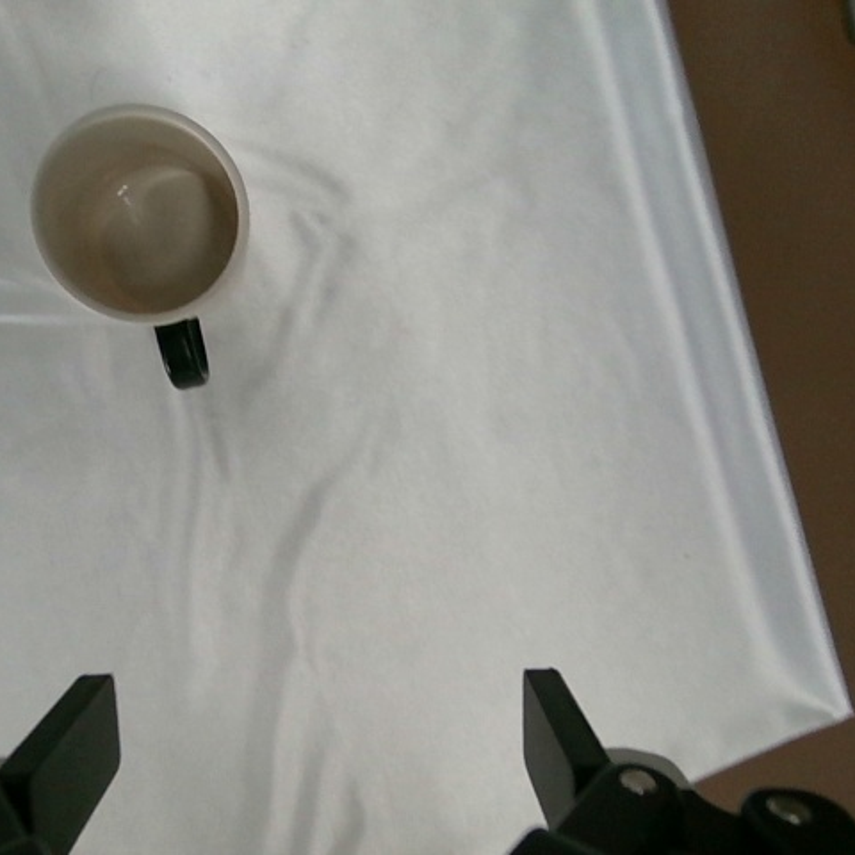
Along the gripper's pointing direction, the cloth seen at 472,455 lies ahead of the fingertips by 0.262 m.
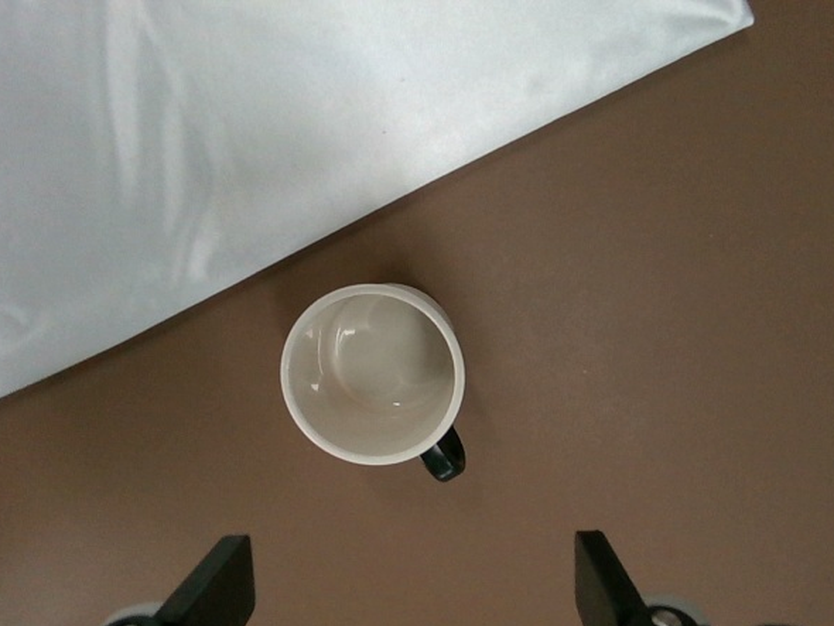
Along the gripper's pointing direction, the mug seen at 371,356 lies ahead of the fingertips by 0.204 m.
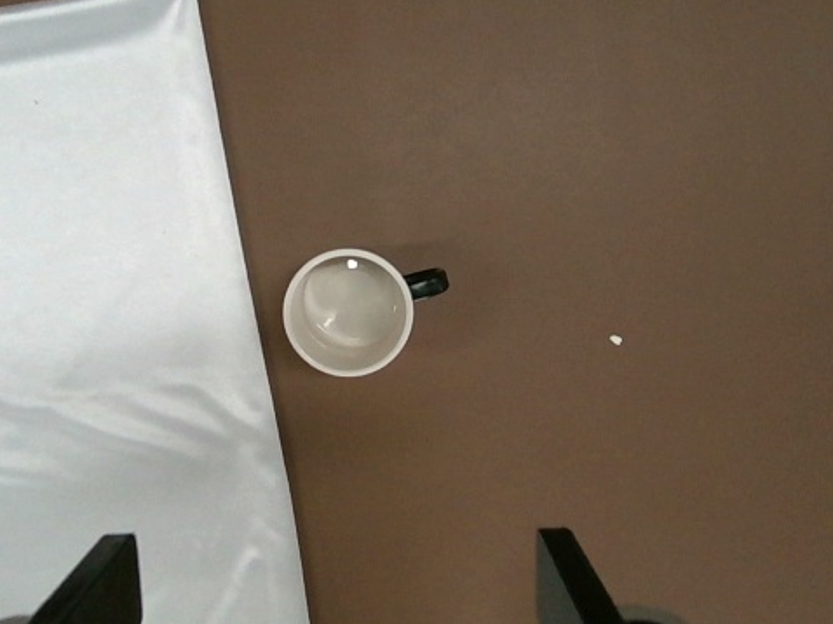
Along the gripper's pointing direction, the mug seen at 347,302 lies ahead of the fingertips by 0.416 m.
